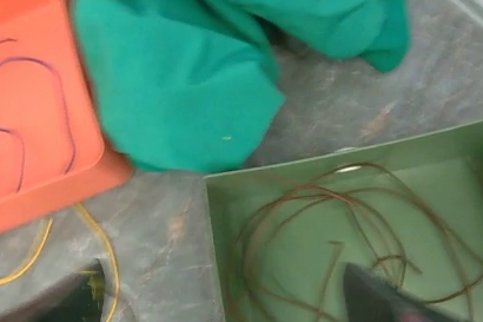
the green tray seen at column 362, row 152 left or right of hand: right
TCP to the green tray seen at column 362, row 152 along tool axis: 4.8 in
